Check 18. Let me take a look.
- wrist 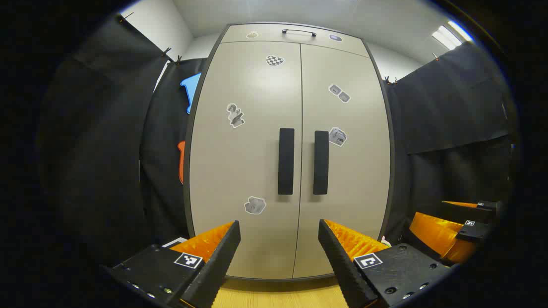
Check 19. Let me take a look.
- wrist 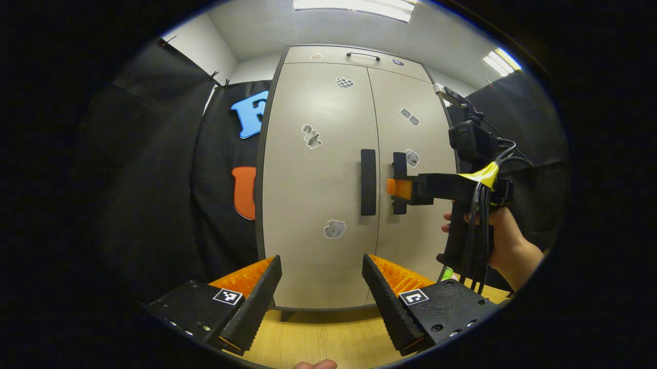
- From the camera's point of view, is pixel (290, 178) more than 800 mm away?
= no
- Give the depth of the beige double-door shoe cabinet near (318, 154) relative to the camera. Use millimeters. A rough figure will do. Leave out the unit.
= 333
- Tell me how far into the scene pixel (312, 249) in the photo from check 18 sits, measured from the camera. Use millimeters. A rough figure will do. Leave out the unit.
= 319
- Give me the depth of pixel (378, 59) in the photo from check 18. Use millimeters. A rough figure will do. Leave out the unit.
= 993
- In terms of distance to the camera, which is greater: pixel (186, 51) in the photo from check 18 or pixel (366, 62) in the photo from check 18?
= pixel (186, 51) in the photo from check 18
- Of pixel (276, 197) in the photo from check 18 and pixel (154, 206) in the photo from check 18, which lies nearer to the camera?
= pixel (276, 197) in the photo from check 18
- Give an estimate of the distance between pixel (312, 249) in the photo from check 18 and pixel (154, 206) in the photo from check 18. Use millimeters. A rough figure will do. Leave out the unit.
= 834
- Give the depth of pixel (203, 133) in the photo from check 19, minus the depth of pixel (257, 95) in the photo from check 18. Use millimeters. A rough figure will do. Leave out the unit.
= 315
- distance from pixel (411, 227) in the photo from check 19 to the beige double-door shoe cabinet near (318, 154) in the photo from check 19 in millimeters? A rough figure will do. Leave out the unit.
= 284
